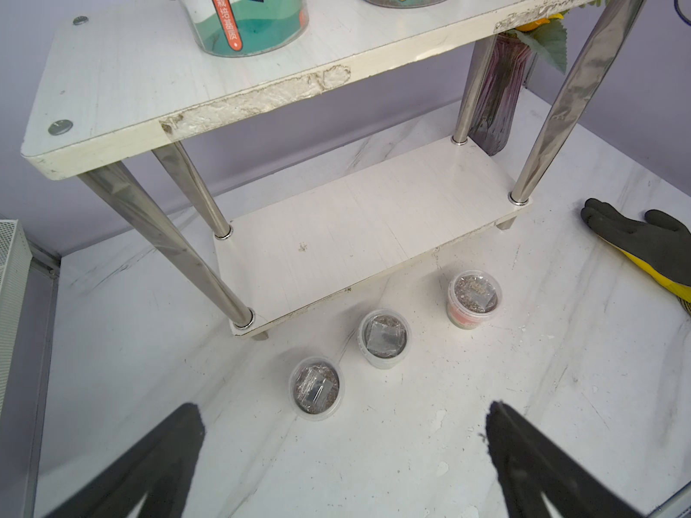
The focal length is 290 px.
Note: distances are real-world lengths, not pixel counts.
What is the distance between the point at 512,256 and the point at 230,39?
49.1 cm

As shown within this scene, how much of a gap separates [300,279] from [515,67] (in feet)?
1.60

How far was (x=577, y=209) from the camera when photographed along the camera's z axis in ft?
1.74

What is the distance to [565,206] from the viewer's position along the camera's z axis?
1.767 feet

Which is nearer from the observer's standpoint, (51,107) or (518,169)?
(51,107)

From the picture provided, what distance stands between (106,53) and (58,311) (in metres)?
0.50

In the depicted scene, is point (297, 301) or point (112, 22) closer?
point (112, 22)

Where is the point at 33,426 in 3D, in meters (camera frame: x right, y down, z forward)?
(-0.440, 0.222, 0.416)

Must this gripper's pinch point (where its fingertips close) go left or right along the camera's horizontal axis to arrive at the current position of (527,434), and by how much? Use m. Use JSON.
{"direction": "right", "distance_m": 0.048}

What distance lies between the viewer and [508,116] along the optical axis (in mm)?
561

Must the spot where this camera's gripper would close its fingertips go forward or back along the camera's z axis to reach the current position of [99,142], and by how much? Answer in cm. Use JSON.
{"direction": "forward", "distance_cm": 6.2}

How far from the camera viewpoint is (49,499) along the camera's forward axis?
37.4 cm

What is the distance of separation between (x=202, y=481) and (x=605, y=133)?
0.95 metres

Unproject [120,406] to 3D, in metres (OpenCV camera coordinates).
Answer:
(-0.323, 0.199, 0.423)

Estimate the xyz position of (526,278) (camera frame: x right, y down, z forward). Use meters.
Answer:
(0.294, 0.030, 0.471)

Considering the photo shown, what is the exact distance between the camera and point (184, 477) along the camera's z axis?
0.09 metres

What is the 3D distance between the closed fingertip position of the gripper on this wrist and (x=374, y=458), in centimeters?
32.8

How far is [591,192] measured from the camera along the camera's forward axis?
21.60 inches

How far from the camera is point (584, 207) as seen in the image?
0.50m

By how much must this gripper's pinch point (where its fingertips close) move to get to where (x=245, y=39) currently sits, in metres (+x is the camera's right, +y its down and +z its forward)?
(-0.064, -0.179, 0.086)

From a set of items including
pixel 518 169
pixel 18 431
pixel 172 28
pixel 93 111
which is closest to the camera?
pixel 93 111

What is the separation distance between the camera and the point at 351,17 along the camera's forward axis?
210mm

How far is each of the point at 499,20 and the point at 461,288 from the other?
28.7cm

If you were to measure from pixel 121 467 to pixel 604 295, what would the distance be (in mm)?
588

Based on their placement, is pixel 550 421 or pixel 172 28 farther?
pixel 550 421

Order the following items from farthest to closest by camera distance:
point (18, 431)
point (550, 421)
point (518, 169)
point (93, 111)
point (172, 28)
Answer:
point (518, 169) → point (18, 431) → point (550, 421) → point (172, 28) → point (93, 111)

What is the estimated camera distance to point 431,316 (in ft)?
1.48
